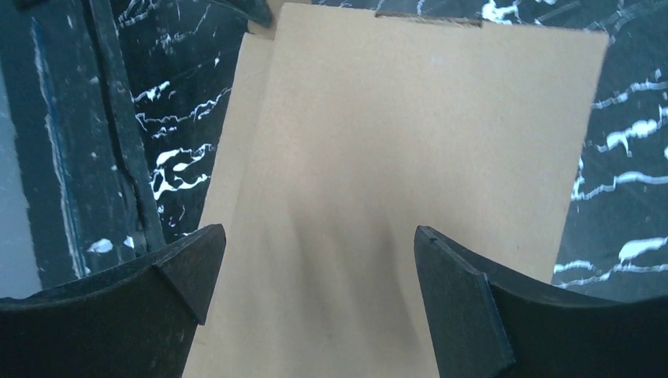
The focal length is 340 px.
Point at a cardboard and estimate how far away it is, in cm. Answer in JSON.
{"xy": [425, 112], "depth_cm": 18.9}
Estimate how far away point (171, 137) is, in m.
0.310
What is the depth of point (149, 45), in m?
0.324
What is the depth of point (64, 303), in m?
0.063
